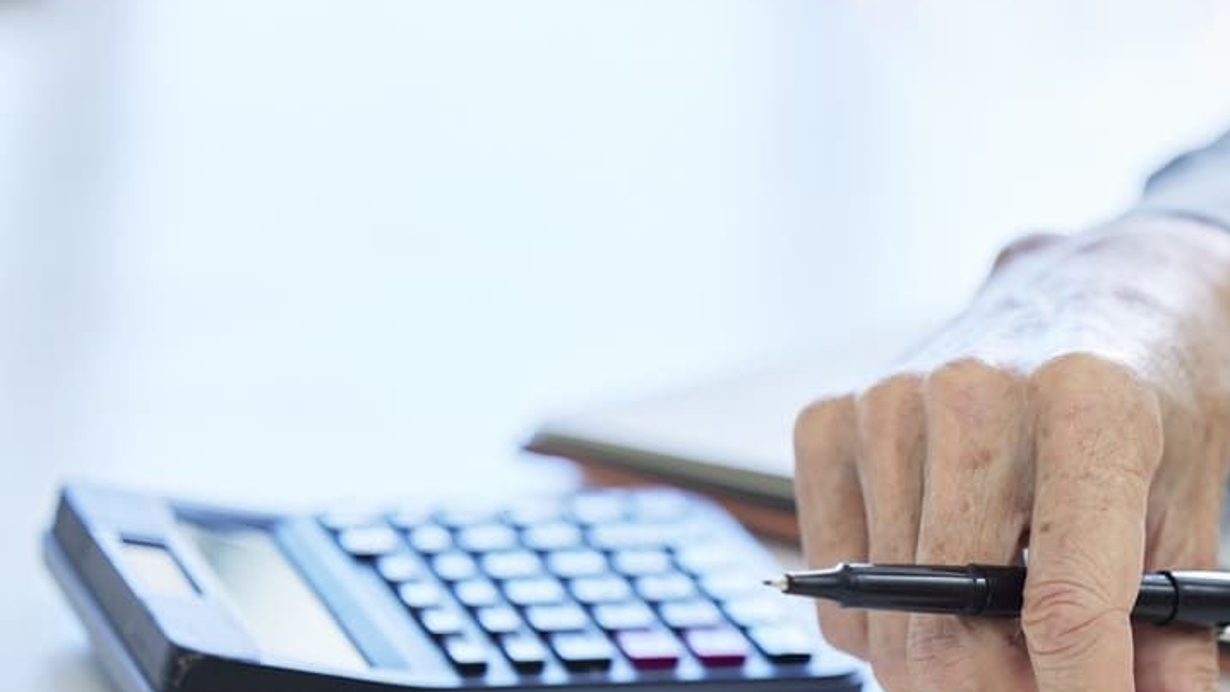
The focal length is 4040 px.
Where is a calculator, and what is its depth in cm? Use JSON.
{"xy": [439, 622], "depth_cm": 80.6}
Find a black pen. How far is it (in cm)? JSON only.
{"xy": [1148, 603], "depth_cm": 76.8}
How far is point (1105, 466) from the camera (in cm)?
76.6
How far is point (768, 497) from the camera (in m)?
0.928
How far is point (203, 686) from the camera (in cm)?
76.5
